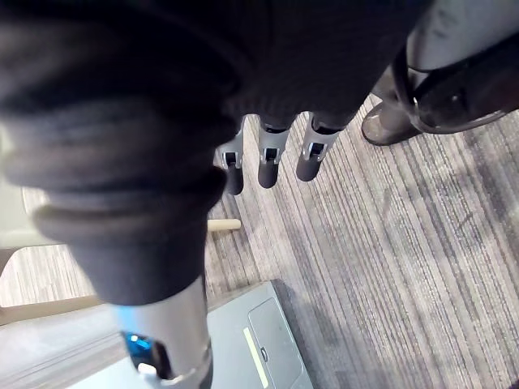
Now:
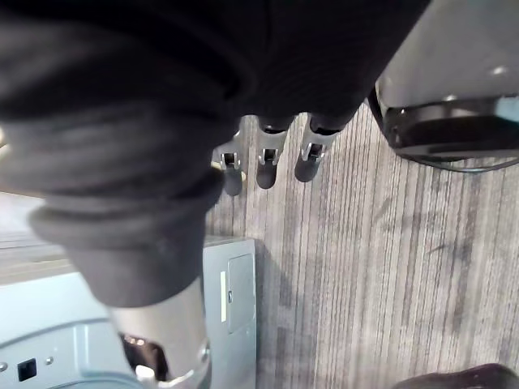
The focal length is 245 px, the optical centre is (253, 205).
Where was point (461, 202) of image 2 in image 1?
[465, 161]
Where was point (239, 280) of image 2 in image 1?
[272, 332]
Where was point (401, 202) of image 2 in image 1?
[402, 186]
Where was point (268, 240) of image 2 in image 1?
[285, 276]
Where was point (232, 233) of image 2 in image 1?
[248, 282]
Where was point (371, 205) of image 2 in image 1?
[372, 202]
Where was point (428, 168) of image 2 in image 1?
[412, 144]
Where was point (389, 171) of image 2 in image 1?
[374, 162]
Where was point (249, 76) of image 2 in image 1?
on the gripper
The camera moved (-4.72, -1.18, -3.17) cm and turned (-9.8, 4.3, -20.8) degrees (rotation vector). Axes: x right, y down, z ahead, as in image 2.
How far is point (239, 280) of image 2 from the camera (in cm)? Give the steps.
In image 1: (272, 332)
Lens distortion: small
Corrected for the turn = (272, 332) rotated by (9.8, -4.3, 20.8) degrees = (217, 279)
Disparity in x = 217 − 239 = -22 px
Pixels from centre = 217 − 253 = -36 px
Depth = (focal length × move right − pixels from centre × move ahead) / disparity = (245 × (-4.72) − (-36) × (-3.17)) / (-22) = (-1156.4 − 114.12) / (-22) = -1270.52 / (-22) = 57.8 cm
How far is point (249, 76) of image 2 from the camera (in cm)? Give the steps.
In image 1: it moves with the camera, so can't triangulate
Depth by eye ≈ 5.6 cm
